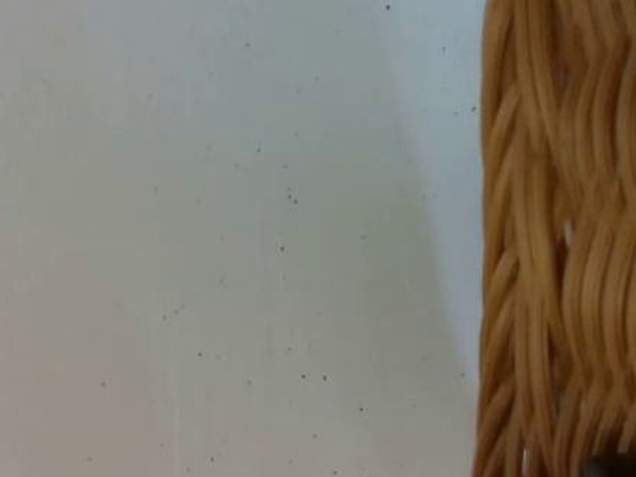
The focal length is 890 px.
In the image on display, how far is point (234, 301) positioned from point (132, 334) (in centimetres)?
2.7

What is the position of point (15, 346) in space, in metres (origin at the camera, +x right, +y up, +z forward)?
(-0.072, -0.026, 0.218)

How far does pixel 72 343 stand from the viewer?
223mm

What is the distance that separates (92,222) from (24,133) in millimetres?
27

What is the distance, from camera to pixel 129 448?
0.224 m

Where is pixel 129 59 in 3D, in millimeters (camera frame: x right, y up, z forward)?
(-49, 47, 237)

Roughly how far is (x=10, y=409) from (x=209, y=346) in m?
0.049

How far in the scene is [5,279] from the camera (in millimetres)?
219

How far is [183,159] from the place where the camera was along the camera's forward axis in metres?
0.234

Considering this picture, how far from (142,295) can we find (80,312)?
0.050 feet

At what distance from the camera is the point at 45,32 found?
0.230 m

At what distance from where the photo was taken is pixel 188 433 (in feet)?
0.751

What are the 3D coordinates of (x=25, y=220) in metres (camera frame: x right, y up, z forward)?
(-0.071, 0.004, 0.223)

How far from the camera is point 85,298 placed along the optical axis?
22.5cm

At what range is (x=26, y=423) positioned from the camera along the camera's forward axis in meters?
0.218

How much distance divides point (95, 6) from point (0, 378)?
9.7 centimetres

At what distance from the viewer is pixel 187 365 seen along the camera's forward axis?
0.755 ft
